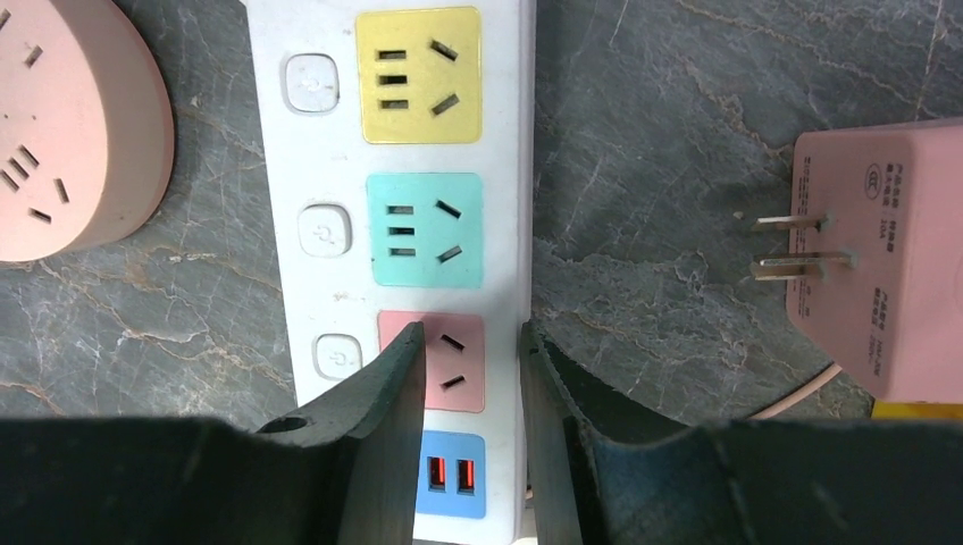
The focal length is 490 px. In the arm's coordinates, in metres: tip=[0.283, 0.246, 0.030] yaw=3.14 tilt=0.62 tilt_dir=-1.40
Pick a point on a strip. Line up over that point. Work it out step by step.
Strip: pixel (341, 148)
Where the gripper would land: (473, 329)
Offset right in the image ≈ -0.037 m
Offset up in the image ≈ 0.054 m
Image right, in the arm's axes = (cos(yaw), sin(yaw)) = (cos(3.14), sin(3.14)) = (-1.000, 0.002)
Image up, in the arm's axes = (-sin(yaw), cos(yaw)) = (-0.002, -1.000)
Move = offset right × image right + offset up × image up = -0.037 × (-1.000, 0.002) + 0.054 × (-0.002, -1.000) = (0.037, -0.054) m
New position = tip + move = (0.283, 0.246) + (0.037, -0.054) = (0.320, 0.192) m
Distance to move = √(0.037² + (-0.054)²) = 0.065 m
Lined up before moving (within 0.02 m)? 0.065 ≥ 0.02, so no
